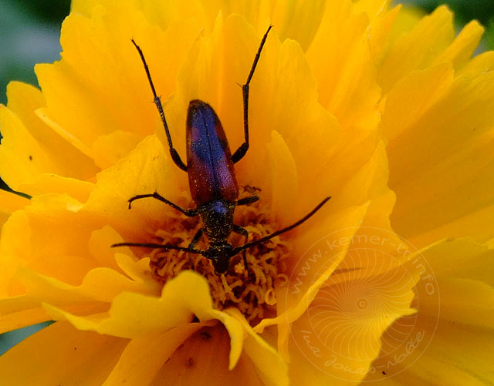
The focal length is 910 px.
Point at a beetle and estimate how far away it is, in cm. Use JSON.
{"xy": [211, 178], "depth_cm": 4.8}
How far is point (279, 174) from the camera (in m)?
0.048
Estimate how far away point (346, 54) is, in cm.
4.6
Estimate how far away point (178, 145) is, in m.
0.051
